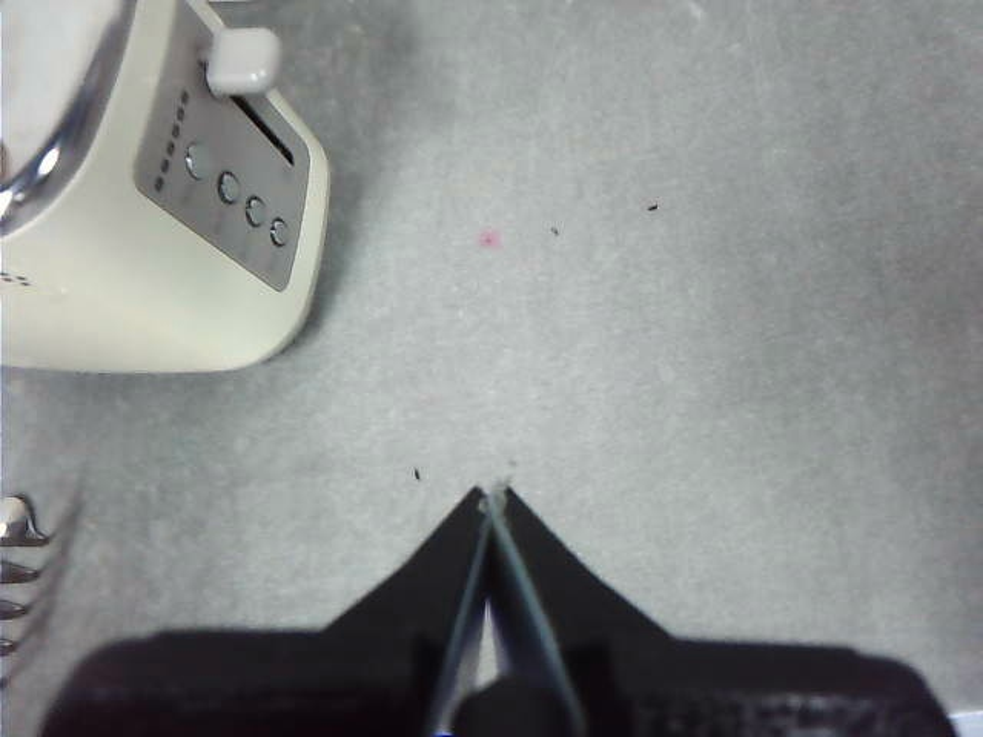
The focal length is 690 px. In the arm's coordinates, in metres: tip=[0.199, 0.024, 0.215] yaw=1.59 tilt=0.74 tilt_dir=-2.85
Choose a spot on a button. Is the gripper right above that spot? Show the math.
Button: at (229, 188)
Going straight down, the gripper lands at: (601, 563)
Gap right in the picture ≈ -0.142 m
Gap up in the picture ≈ 0.148 m
Picture right, in the arm's axes = (cos(yaw), sin(yaw)) = (cos(1.59), sin(1.59)) = (-0.019, 1.000)
Picture up, in the arm's axes = (-sin(yaw), cos(yaw)) = (-1.000, -0.019)
Move = gap right × picture right + gap up × picture up = -0.142 × (-0.019, 1.000) + 0.148 × (-1.000, -0.019) = (-0.145, -0.145) m
Goal = tip + move = (0.199, 0.024) + (-0.145, -0.145) = (0.054, -0.121) m
Length of the move = √((-0.145)² + (-0.145)²) = 0.205 m
Lined up (within 0.02 m)? 0.205 ≥ 0.02, so no
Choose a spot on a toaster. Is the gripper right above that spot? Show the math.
Toaster: at (139, 231)
Going straight down, the gripper lands at: (601, 563)
Gap right in the picture ≈ -0.152 m
Gap up in the picture ≈ 0.110 m
Picture right, in the arm's axes = (cos(yaw), sin(yaw)) = (cos(1.59), sin(1.59)) = (-0.019, 1.000)
Picture up, in the arm's axes = (-sin(yaw), cos(yaw)) = (-1.000, -0.019)
Move = gap right × picture right + gap up × picture up = -0.152 × (-0.019, 1.000) + 0.110 × (-1.000, -0.019) = (-0.107, -0.154) m
Goal = tip + move = (0.199, 0.024) + (-0.107, -0.154) = (0.092, -0.130) m
Length of the move = √((-0.107)² + (-0.154)²) = 0.188 m
Lined up (within 0.02 m)? 0.188 ≥ 0.02, so no
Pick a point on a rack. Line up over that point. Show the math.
Rack: at (20, 576)
Going straight down, the gripper lands at: (601, 563)
Gap right in the picture ≈ -0.312 m
Gap up in the picture ≈ -0.007 m
Picture right, in the arm's axes = (cos(yaw), sin(yaw)) = (cos(1.59), sin(1.59)) = (-0.019, 1.000)
Picture up, in the arm's axes = (-sin(yaw), cos(yaw)) = (-1.000, -0.019)
Move = gap right × picture right + gap up × picture up = -0.312 × (-0.019, 1.000) + (-0.007) × (-1.000, -0.019) = (0.013, -0.312) m
Goal = tip + move = (0.199, 0.024) + (0.013, -0.312) = (0.212, -0.288) m
Length of the move = √(0.013² + (-0.312)²) = 0.312 m
Lined up before the move (within 0.02 m)? 0.312 ≥ 0.02, so no
